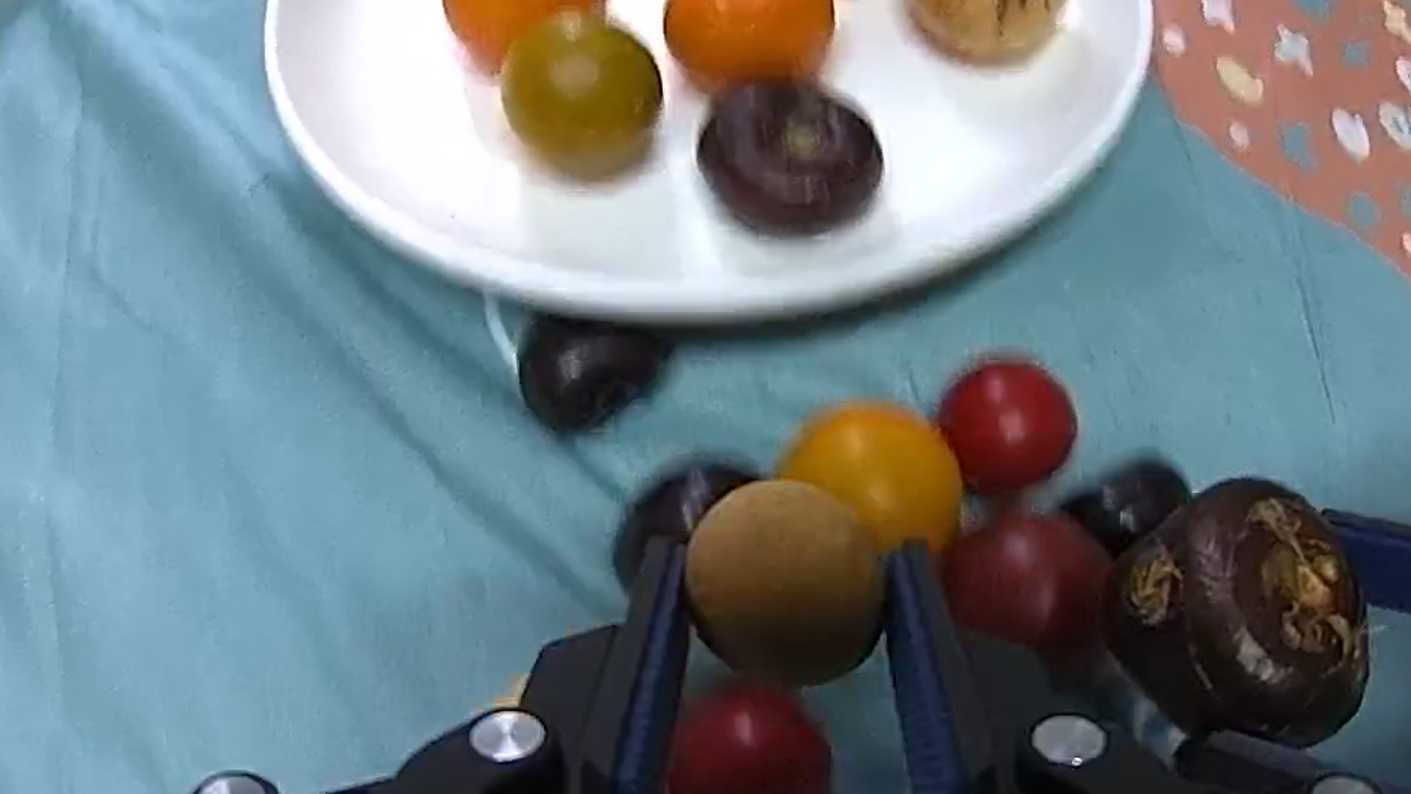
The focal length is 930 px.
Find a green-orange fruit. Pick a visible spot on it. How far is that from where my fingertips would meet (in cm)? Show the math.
Where the fingertips would meet: pixel (781, 568), depth ~ 13.1 cm
Green-orange fruit: pixel (582, 94), depth ~ 20.6 cm
Ahead = object depth - fingertip depth = 20.6 - 13.1 = 7.5 cm
Right of the fingertips ~ -4.6 cm
Down from the fingertips ~ -8.9 cm
Distance = sqrt(ahead**2 + right**2 + down**2) = sqrt(7.5**2 + (-4.6)**2 + (-8.9)**2) = 12.5 cm
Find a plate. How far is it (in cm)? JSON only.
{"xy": [363, 154], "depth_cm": 21.2}
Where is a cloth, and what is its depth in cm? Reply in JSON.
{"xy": [106, 428], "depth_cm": 19.7}
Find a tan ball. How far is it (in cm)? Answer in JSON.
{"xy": [783, 600], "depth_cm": 10.9}
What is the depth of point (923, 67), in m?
0.255
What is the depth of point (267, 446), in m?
0.200
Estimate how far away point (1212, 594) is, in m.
0.119
